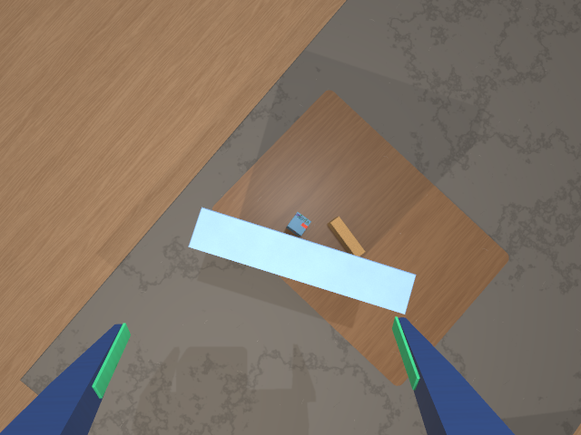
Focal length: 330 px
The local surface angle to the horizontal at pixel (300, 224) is 0 degrees.
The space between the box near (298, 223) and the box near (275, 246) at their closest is 0.8 cm.
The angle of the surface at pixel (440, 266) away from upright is 90 degrees.
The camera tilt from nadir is 5 degrees.
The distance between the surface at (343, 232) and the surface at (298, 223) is 7.9 cm.
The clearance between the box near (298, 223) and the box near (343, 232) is 3.2 cm.
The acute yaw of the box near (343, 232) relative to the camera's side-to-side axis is 54 degrees.
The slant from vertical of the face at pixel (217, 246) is 90 degrees.
